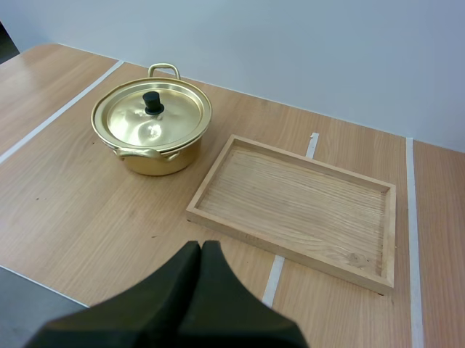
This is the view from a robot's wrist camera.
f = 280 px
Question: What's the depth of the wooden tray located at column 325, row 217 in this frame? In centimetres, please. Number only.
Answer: 38.6

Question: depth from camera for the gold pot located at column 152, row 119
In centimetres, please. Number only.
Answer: 39.3

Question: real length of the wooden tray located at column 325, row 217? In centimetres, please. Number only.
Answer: 25.8

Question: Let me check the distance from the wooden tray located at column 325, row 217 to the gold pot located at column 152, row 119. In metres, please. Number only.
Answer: 0.275

